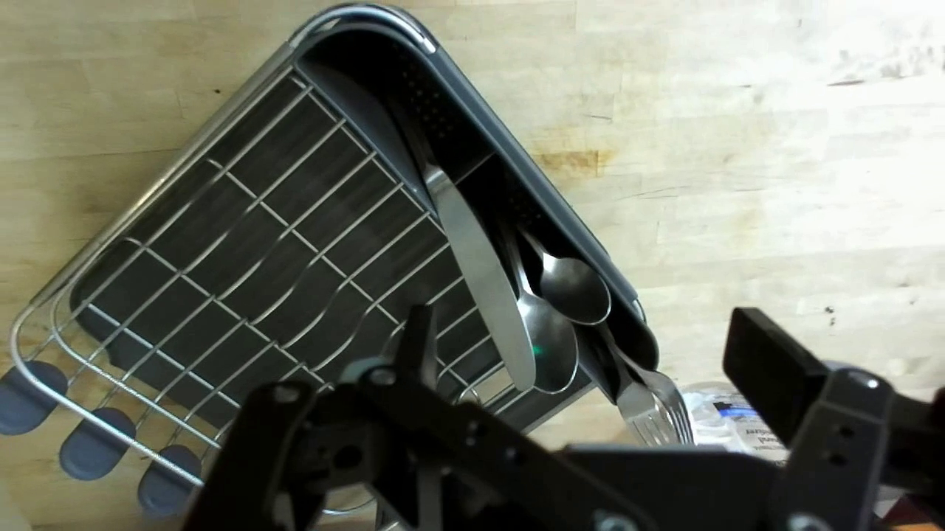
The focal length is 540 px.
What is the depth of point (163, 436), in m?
0.468
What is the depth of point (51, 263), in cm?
46.4
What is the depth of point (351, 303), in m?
0.450
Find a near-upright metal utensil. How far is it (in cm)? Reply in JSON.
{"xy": [572, 286], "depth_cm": 32.2}
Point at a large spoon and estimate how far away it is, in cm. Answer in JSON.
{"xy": [552, 336], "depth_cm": 30.8}
